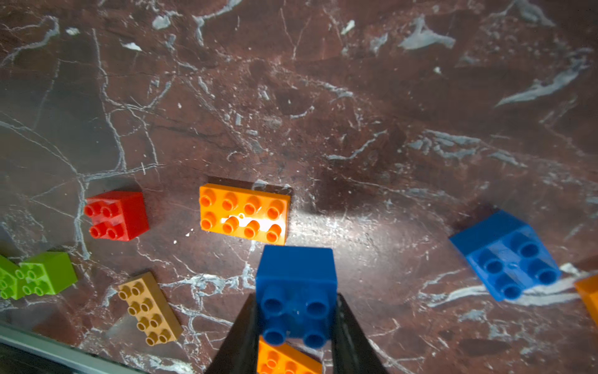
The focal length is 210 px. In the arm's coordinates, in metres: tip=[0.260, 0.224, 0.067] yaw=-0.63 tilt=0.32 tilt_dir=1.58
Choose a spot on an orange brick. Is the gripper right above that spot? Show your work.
Orange brick: pixel (244, 213)
Spot straight below the gripper: (295, 303)
Gap right in the picture ≈ -0.045 m
Gap up in the picture ≈ 0.021 m
Picture right, in the arm's axes = (cos(yaw), sin(yaw)) = (cos(-0.63), sin(-0.63)) = (0.808, -0.589)
Picture up, in the arm's axes = (-sin(yaw), cos(yaw)) = (0.589, 0.808)
Move = gap right × picture right + gap up × picture up = -0.045 × (0.808, -0.589) + 0.021 × (0.589, 0.808) = (-0.024, 0.043) m
Goal = tip + move = (0.260, 0.224) + (-0.024, 0.043) = (0.236, 0.267) m
Length of the move = √((-0.024)² + 0.043²) = 0.049 m
Lined up (within 0.02 m)? 0.049 ≥ 0.02, so no
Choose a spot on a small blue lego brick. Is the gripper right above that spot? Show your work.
Small blue lego brick: pixel (503, 250)
Spot straight below the gripper: (295, 303)
Gap right in the picture ≈ 0.103 m
Gap up in the picture ≈ 0.015 m
Picture right, in the arm's axes = (cos(yaw), sin(yaw)) = (cos(-0.63), sin(-0.63)) = (0.808, -0.589)
Picture up, in the arm's axes = (-sin(yaw), cos(yaw)) = (0.589, 0.808)
Move = gap right × picture right + gap up × picture up = 0.103 × (0.808, -0.589) + 0.015 × (0.589, 0.808) = (0.092, -0.049) m
Goal = tip + move = (0.260, 0.224) + (0.092, -0.049) = (0.352, 0.175) m
Length of the move = √(0.092² + (-0.049)²) = 0.104 m
Lined up (within 0.02 m)? 0.104 ≥ 0.02, so no
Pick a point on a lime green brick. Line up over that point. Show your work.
Lime green brick: pixel (46, 270)
Spot straight below the gripper: (295, 303)
Gap right in the picture ≈ -0.242 m
Gap up in the picture ≈ -0.044 m, ignoring height (the point only appears above the landing spot because of the viewpoint)
Picture right, in the arm's axes = (cos(yaw), sin(yaw)) = (cos(-0.63), sin(-0.63)) = (0.808, -0.589)
Picture up, in the arm's axes = (-sin(yaw), cos(yaw)) = (0.589, 0.808)
Move = gap right × picture right + gap up × picture up = -0.242 × (0.808, -0.589) + (-0.044) × (0.589, 0.808) = (-0.221, 0.107) m
Goal = tip + move = (0.260, 0.224) + (-0.221, 0.107) = (0.039, 0.331) m
Length of the move = √((-0.221)² + 0.107²) = 0.246 m
Lined up already (within 0.02 m)? 0.246 ≥ 0.02, so no
